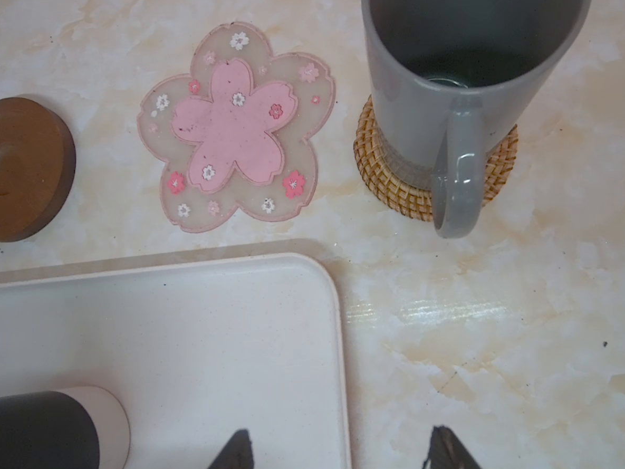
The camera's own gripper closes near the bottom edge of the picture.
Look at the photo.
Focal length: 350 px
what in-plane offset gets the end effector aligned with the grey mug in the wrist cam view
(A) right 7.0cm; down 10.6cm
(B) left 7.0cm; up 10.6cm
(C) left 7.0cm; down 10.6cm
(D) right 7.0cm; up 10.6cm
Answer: D
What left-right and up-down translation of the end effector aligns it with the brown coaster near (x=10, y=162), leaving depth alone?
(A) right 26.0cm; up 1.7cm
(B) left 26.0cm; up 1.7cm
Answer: B
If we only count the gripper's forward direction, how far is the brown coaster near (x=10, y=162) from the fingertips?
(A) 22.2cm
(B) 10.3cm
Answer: A
